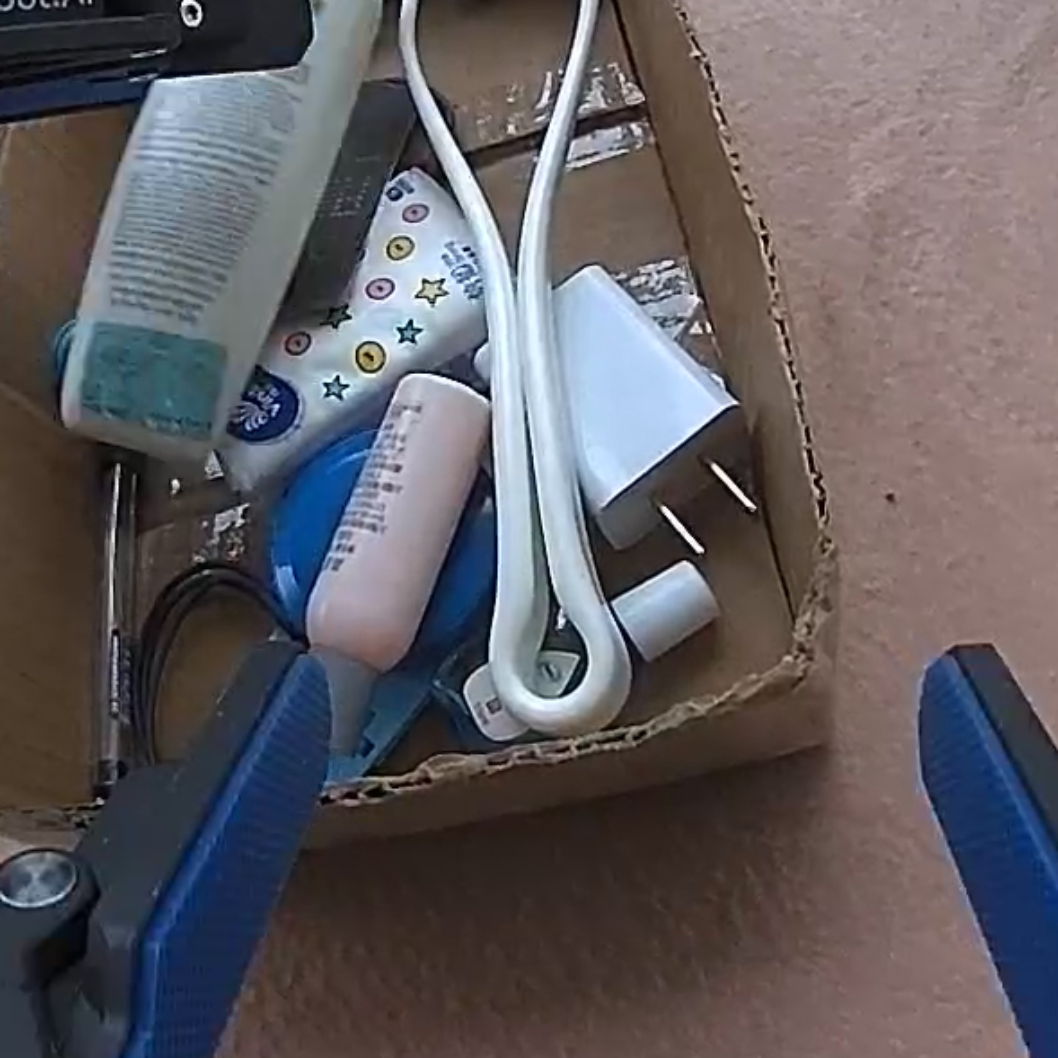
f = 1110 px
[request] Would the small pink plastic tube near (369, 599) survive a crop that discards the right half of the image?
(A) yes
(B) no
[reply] A
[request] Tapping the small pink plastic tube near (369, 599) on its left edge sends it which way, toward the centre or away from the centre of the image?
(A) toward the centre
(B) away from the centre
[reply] A
